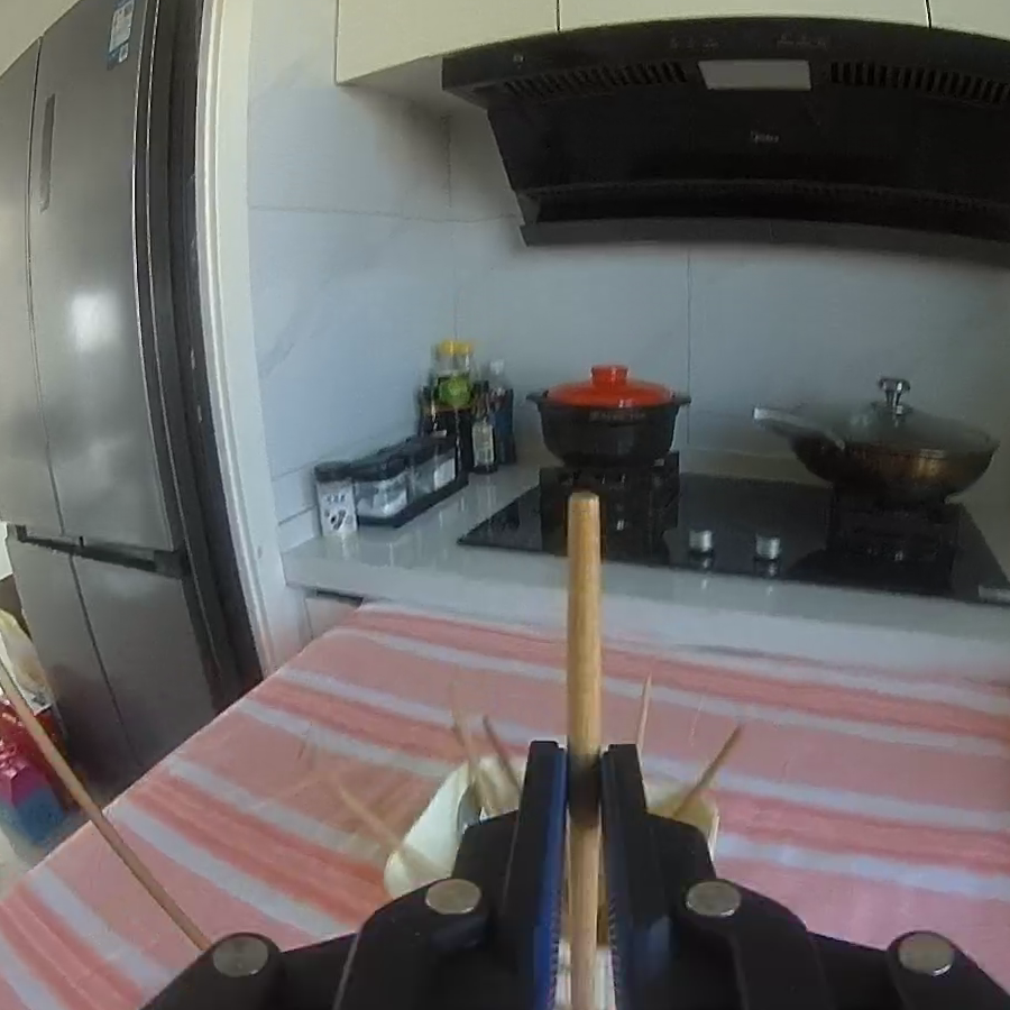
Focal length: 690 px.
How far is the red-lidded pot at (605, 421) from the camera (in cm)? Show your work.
True span ≈ 20.3 cm
Edge pixels: (540, 416), (676, 416)
Apparent span = 676 − 540 = 136 px
Depth = focal length × true span ÷ apparent span = 690 × 20.3 ÷ 136 = 103.0 cm
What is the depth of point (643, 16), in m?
0.680
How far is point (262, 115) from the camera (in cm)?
72.5
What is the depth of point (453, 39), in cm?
76.4
